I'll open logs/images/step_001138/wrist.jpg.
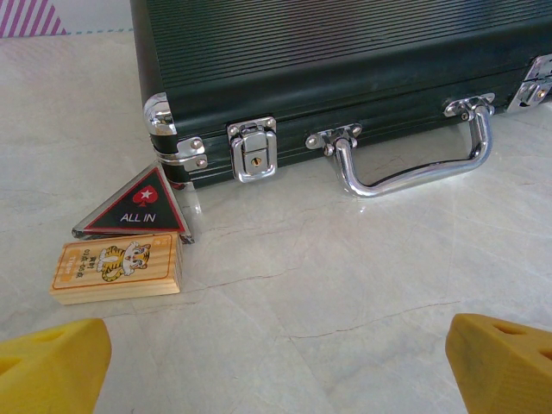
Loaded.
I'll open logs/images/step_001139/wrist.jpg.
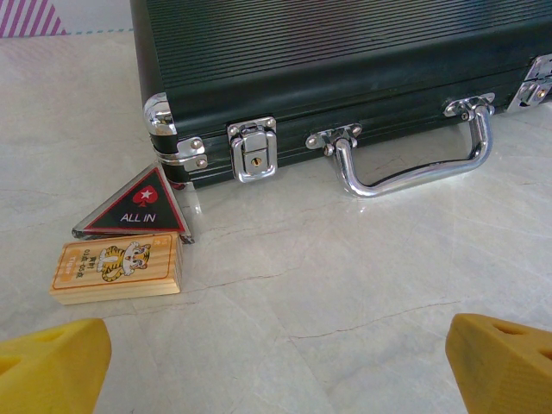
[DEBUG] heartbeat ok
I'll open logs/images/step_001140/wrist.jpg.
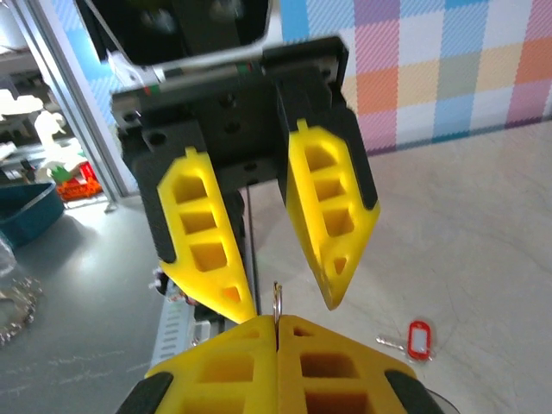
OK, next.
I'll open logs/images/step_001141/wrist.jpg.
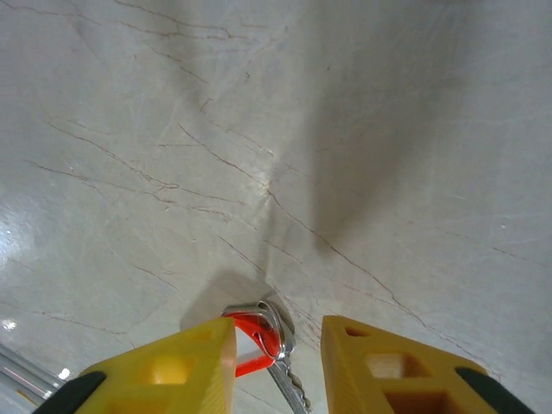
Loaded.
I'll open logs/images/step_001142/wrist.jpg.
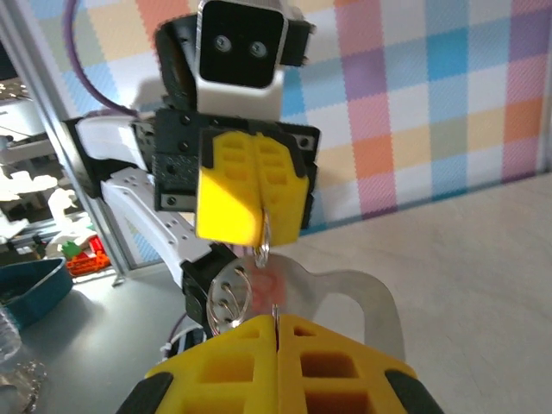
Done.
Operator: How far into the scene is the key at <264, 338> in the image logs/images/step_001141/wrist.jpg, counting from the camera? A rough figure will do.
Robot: 11 centimeters
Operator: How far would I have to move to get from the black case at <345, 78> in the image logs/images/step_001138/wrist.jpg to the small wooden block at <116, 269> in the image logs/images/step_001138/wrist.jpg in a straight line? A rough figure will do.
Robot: 15 centimeters
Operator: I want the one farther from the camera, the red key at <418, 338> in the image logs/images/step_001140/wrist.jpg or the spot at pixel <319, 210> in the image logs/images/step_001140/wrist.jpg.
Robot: The red key at <418, 338> in the image logs/images/step_001140/wrist.jpg
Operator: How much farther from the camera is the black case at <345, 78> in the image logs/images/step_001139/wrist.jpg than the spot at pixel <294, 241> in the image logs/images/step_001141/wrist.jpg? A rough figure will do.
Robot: 9 centimeters
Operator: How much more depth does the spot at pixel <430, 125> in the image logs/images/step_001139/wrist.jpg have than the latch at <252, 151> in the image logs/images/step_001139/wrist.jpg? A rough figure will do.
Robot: 3 centimeters
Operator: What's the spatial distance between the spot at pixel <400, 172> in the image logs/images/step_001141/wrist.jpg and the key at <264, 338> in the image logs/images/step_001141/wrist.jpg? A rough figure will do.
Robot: 7 centimeters
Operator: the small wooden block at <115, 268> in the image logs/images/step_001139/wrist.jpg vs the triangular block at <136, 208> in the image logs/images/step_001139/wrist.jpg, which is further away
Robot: The triangular block
